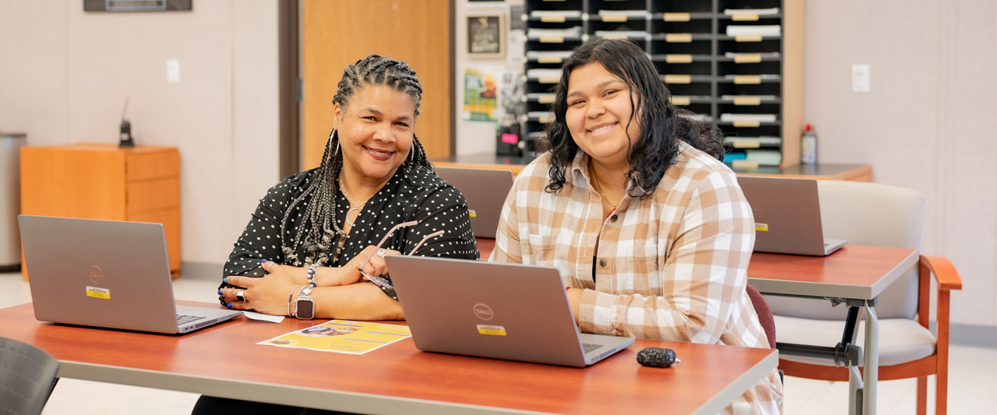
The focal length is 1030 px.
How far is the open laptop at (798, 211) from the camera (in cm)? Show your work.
Endpoints: (737, 177), (845, 243)
Physical size: about 33.9 cm
Size in pixels = sqrt((845 - 737)^2 + (243 - 177)^2) = 127 px
Distance = focal length * physical size / size in pixels = 1030 * 33.9 / 127 = 274.9 cm
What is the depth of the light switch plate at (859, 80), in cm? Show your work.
Endpoints: (860, 64), (860, 93)
Physical size: about 13.2 cm
Size in pixels = 93 - 64 = 29 px
Distance = focal length * physical size / size in pixels = 1030 * 13.2 / 29 = 468.8 cm
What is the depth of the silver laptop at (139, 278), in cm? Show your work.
Endpoints: (32, 300), (241, 313)
Physical size: about 37.0 cm
Size in pixels = sqrt((241 - 32)^2 + (313 - 300)^2) = 209 px
Distance = focal length * physical size / size in pixels = 1030 * 37.0 / 209 = 182.3 cm
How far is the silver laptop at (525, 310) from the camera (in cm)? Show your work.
Endpoints: (404, 314), (634, 339)
Physical size: about 34.6 cm
Size in pixels = sqrt((634 - 404)^2 + (339 - 314)^2) = 231 px
Distance = focal length * physical size / size in pixels = 1030 * 34.6 / 231 = 154.3 cm
